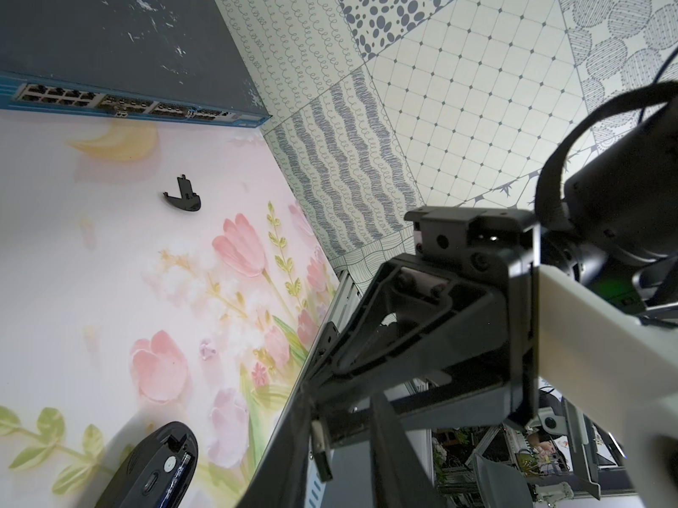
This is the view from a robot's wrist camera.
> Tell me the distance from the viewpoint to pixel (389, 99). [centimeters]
61.9 centimeters
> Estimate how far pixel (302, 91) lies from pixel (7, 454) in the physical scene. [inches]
26.9 inches
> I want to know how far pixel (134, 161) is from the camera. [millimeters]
341 millimeters
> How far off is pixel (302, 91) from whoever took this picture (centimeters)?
65.8 centimeters
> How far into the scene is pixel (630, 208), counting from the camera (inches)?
5.2 inches
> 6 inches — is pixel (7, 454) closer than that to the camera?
No
